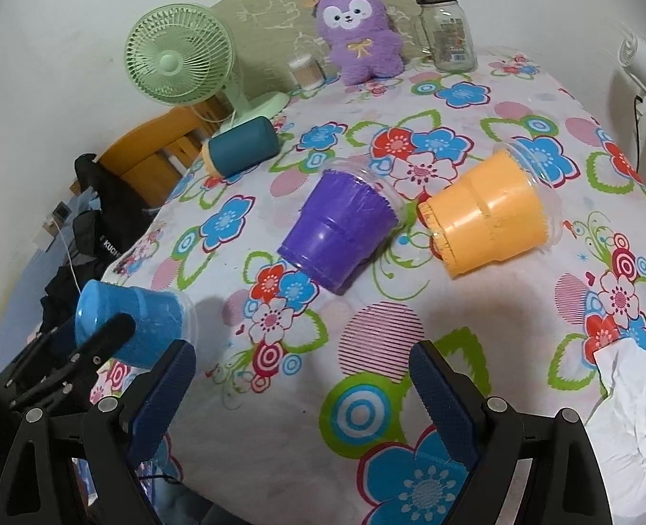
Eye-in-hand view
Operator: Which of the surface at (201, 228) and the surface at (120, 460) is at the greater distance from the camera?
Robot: The surface at (201, 228).
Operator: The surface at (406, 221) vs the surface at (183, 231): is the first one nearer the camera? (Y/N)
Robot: Y.
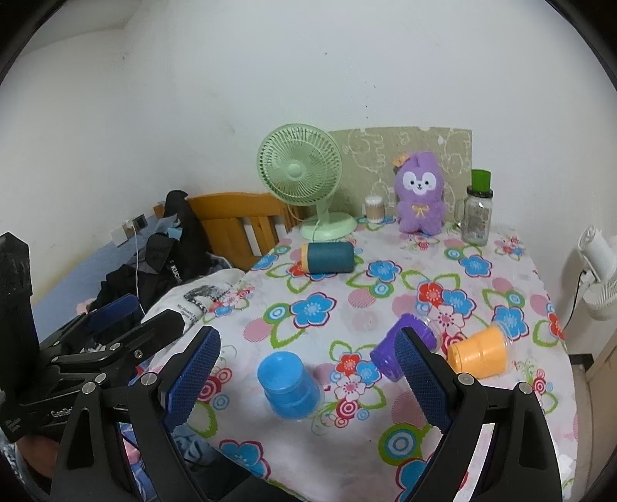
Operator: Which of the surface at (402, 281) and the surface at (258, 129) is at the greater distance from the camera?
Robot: The surface at (258, 129).
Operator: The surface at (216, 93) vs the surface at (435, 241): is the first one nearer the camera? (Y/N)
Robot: N.
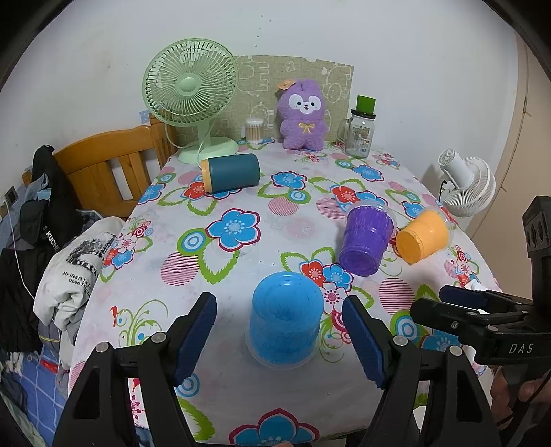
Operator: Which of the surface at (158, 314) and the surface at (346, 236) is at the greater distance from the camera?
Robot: The surface at (346, 236).
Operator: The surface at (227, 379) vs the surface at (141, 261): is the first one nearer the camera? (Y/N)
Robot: Y.
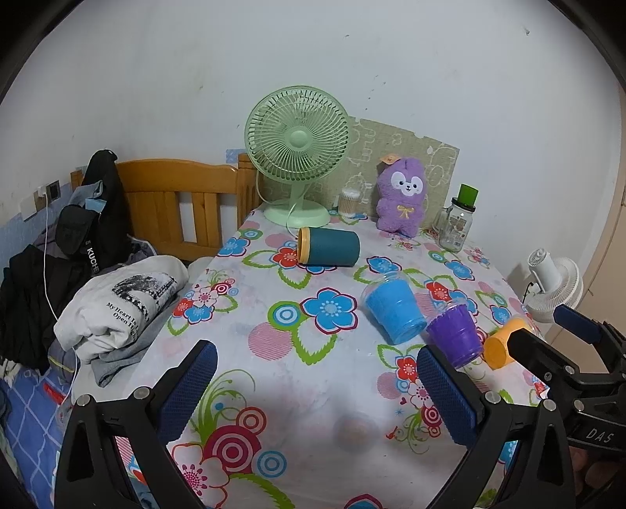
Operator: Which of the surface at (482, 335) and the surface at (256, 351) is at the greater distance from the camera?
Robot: The surface at (482, 335).
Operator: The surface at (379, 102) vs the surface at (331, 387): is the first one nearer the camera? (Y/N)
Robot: N.
